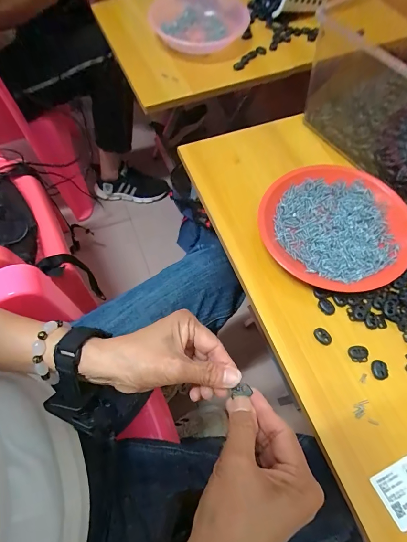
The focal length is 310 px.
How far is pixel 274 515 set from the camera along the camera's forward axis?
17.7 centimetres

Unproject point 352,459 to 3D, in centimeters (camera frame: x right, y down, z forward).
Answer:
(15.3, 19.5, 30.6)

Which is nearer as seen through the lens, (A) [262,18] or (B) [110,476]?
(B) [110,476]

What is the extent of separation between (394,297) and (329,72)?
0.438m

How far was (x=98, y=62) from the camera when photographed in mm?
746

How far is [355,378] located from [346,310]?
3.24 inches

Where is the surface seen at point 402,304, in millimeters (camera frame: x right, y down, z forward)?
(240, 43, 381)

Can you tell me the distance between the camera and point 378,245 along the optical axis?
1.363ft

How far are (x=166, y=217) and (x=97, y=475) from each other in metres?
0.868

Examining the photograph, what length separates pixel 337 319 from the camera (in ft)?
1.239

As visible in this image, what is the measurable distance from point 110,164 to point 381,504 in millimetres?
1049

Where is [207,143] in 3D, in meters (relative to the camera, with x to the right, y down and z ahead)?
(0.004, -0.203, 0.525)

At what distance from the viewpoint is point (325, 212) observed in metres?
0.446

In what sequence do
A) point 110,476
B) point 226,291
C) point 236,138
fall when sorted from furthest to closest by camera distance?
point 236,138, point 226,291, point 110,476

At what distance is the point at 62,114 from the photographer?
86.6 centimetres

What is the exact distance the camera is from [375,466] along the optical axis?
30.1 cm

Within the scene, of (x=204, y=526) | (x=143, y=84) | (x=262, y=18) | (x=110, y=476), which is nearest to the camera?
(x=204, y=526)

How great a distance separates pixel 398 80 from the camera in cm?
55.0

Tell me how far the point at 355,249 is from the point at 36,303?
1.384 ft

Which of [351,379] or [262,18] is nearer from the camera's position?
[351,379]

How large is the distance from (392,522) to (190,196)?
0.818m

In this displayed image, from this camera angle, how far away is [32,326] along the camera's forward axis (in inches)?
11.25

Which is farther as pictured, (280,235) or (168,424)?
(168,424)
